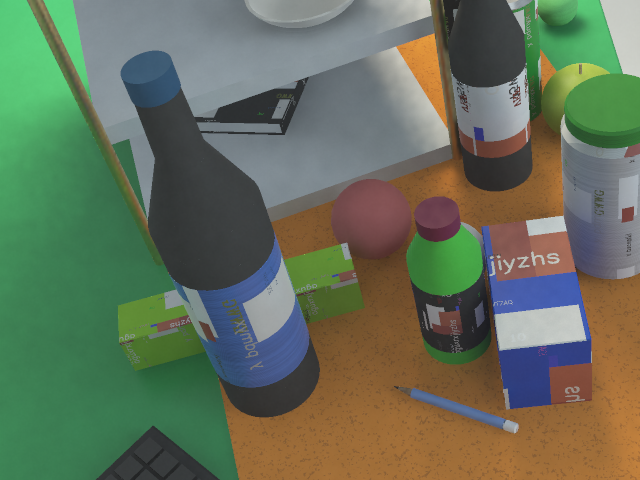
In this image, is the bottle @ column 448, row 284 over 440 mm away from the camera? True or false?
True.
What is the distance between the point at column 591, row 20 and the box @ column 538, row 313, measured point to point?
approx 442 mm
I want to know how far the ball @ column 371, row 218 is from the camera.
About 776 mm from the camera.
am i right that the point at column 486, row 136 is further from camera than the point at column 267, row 364
True or false?
True.
Is the camera more than 500 mm away from the box @ column 538, row 313? True or false?
True.
Which would the camera see as farther away: the point at column 446, row 209 or the point at column 68, row 130?
I'd go with the point at column 68, row 130.
I need the actual distance from the ball @ column 371, row 218 to the bottle @ column 448, row 284, not the on-screen one.
roughly 128 mm
Does the gap between the lens and the point at column 591, row 20 exceed 500 mm? True or false?
True.
